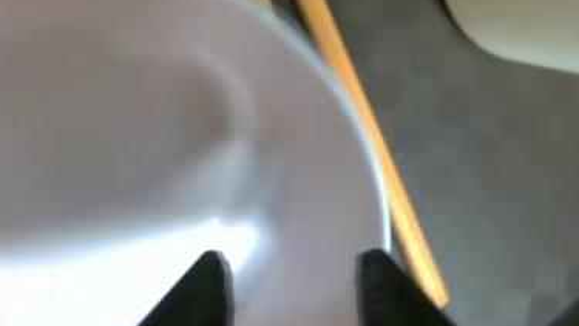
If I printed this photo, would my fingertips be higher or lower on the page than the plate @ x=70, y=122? Lower.
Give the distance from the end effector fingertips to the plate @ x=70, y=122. 68 mm.
